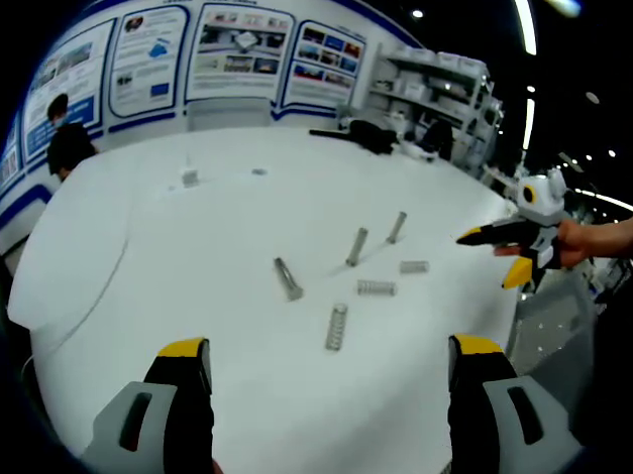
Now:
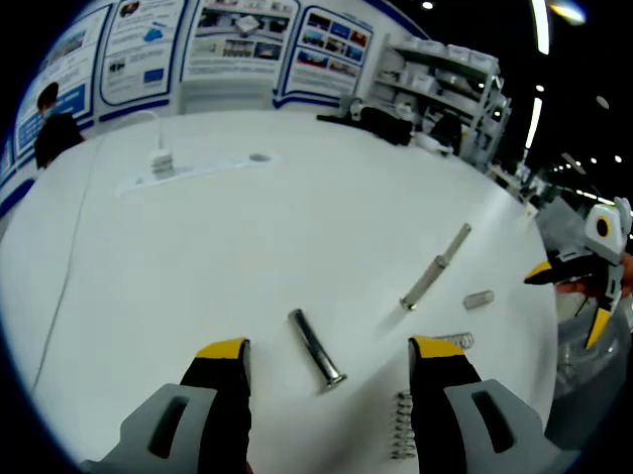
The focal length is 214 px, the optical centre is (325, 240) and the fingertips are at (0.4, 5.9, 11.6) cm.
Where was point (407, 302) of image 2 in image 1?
[350, 261]
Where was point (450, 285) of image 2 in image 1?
[391, 255]
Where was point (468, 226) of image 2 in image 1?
[405, 212]
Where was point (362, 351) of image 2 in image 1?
[315, 284]
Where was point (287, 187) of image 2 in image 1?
[280, 193]
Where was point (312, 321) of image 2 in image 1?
[287, 266]
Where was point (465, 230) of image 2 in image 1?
[402, 215]
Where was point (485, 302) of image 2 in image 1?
[421, 269]
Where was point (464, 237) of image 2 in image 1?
[403, 220]
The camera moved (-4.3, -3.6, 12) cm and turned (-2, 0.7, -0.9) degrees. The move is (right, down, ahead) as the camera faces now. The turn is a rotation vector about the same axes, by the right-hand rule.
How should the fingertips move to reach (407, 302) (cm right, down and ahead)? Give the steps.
Match in image 1: (350, 261)
Lens distortion: too large to triangulate
Depth: about 17.3 cm
Right of the camera: about 7.2 cm
Down from the camera: about 5.4 cm
Offset = (right, down, depth) - fingertips = (7.2, 5.4, 17.3) - (0.4, 5.9, 11.6) = (6.8, -0.5, 5.7) cm
Between the fingers? no
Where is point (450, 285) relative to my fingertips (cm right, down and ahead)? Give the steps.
Match in image 1: (391, 255)
Lens distortion: too large to triangulate
Depth: about 21.2 cm
Right of the camera: about 14.3 cm
Down from the camera: about 5.2 cm
Offset = (right, down, depth) - fingertips = (14.3, 5.2, 21.2) - (0.4, 5.9, 11.6) = (13.9, -0.7, 9.6) cm
Between the fingers? no
